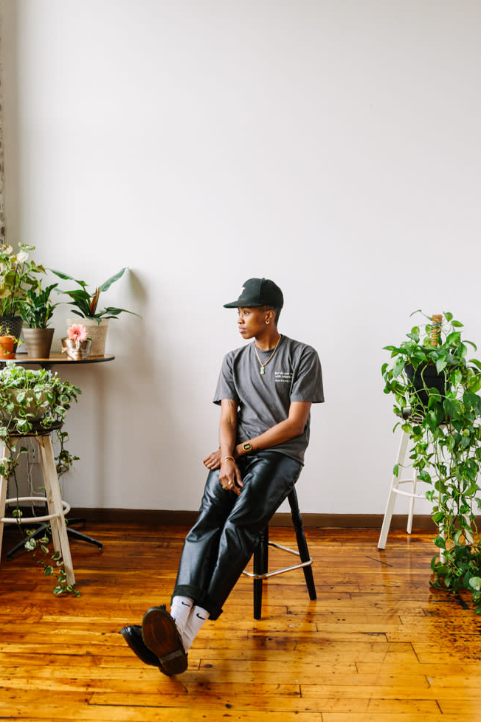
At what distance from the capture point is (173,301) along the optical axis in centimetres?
349

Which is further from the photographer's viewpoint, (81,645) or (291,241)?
(291,241)

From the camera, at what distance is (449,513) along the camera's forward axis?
2792 millimetres

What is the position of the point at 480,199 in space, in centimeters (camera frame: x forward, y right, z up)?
(342, 130, 87)

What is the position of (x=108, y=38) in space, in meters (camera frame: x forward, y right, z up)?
(3.39, -0.70, 1.72)

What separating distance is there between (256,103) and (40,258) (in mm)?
1441

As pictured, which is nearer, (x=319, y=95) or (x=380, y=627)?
(x=380, y=627)

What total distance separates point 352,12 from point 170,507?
2.85 meters

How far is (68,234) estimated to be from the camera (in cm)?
348

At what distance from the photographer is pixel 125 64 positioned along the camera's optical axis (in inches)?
134

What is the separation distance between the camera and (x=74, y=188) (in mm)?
3459

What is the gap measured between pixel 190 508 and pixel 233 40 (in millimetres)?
2554

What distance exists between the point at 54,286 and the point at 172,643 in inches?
75.1

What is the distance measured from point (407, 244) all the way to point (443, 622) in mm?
1928

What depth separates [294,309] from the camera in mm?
3464

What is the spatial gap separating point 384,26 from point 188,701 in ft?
10.8

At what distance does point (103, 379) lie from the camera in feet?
11.6

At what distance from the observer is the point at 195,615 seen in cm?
212

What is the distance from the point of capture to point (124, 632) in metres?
2.01

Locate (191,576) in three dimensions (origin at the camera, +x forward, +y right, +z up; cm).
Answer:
(216, -17, -75)

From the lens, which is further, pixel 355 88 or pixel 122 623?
pixel 355 88
